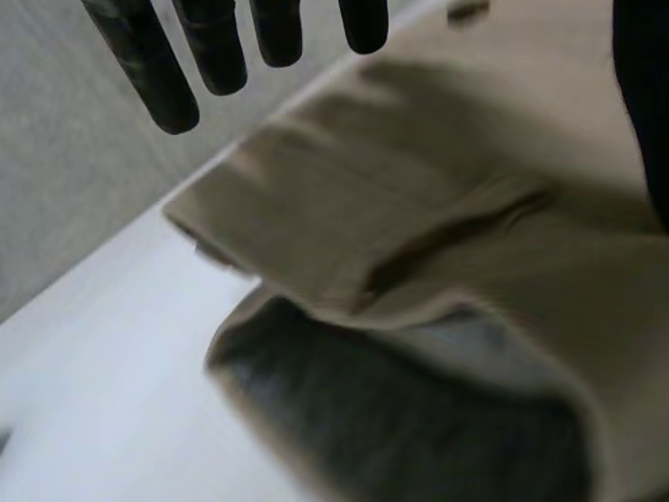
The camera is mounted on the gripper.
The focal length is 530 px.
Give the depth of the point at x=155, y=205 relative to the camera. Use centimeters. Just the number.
59.8
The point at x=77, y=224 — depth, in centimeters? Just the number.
57.8
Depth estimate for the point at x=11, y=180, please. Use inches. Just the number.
21.4
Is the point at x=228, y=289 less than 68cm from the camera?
Yes.
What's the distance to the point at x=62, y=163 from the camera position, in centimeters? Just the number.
56.1
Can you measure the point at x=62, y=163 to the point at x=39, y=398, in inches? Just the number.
12.1
